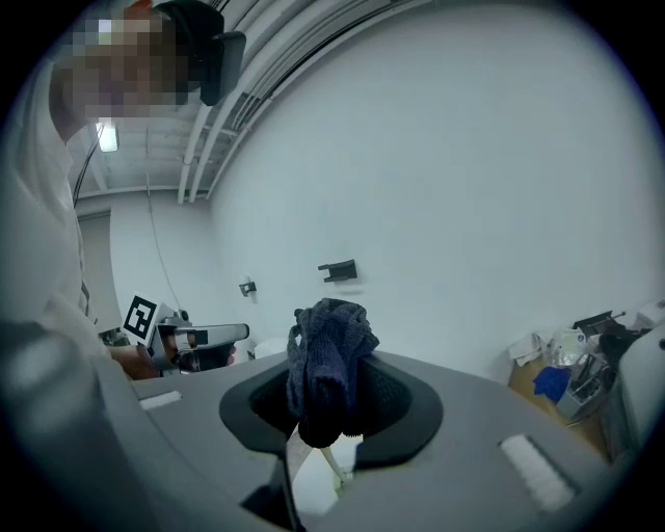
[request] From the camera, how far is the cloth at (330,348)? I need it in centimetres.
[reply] about 8.2 cm
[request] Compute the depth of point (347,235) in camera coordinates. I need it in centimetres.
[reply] about 79.3 cm
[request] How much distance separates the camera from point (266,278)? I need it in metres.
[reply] about 1.341 m
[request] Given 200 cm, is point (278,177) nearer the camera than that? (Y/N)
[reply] Y
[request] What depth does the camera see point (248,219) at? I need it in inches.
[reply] about 54.3 in
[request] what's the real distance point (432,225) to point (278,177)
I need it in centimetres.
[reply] about 106.2 cm
